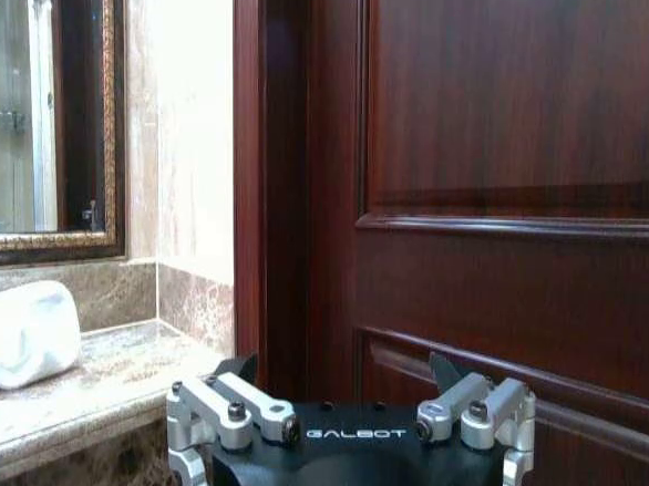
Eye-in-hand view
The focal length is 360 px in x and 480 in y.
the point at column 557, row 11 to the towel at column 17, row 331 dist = 0.824 metres
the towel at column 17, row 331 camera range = 0.569 metres
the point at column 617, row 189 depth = 0.371 metres
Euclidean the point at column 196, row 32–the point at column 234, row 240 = 0.401 metres
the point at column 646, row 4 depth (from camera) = 0.354 metres
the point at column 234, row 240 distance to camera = 0.665 metres
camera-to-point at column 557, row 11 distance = 0.405 metres
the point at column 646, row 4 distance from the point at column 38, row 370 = 0.894 metres
